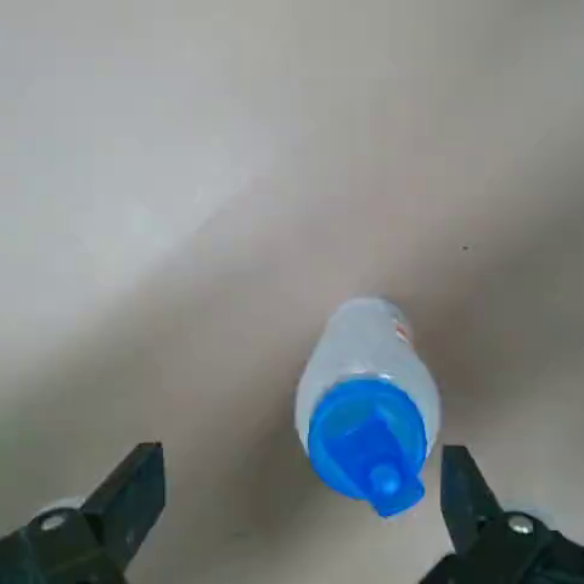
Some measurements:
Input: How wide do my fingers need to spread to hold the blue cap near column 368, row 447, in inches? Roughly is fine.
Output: 2 inches
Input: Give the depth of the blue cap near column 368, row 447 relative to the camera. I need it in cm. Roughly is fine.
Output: 22 centimetres
